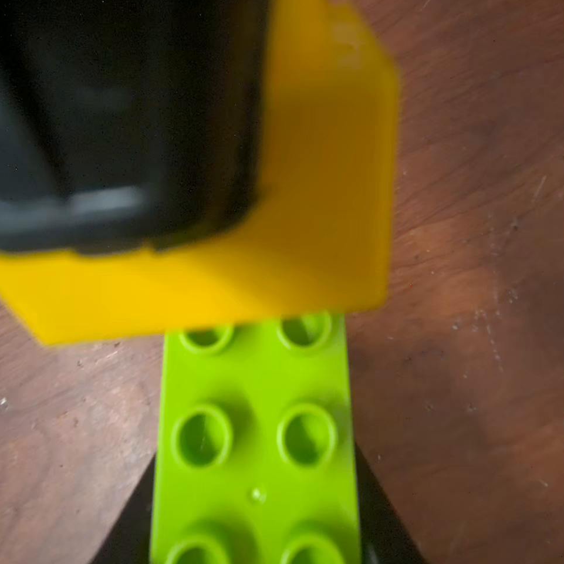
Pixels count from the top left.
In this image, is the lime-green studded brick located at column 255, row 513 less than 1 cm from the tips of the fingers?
nope

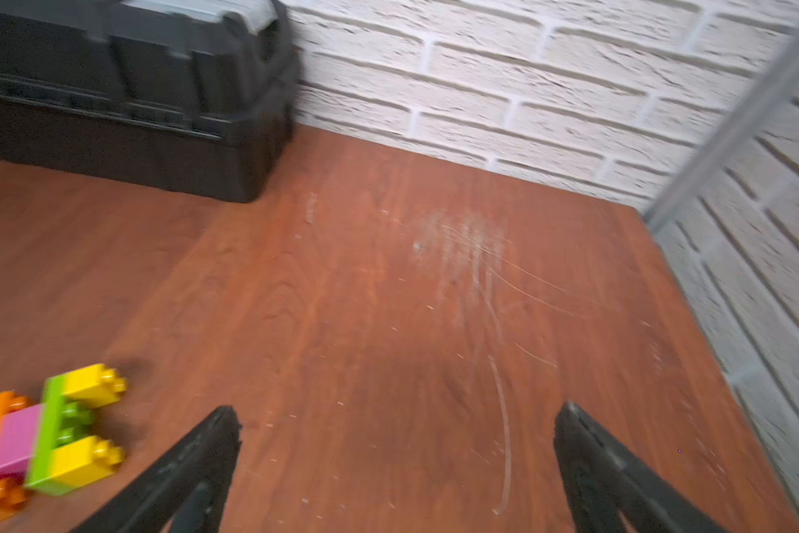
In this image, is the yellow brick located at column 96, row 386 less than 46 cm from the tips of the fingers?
yep

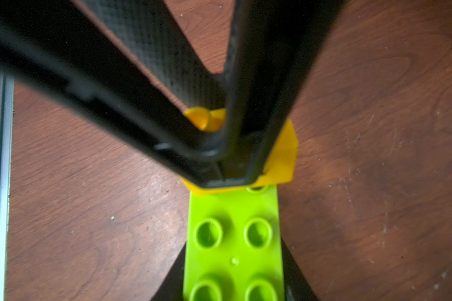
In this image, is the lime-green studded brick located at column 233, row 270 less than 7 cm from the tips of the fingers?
yep

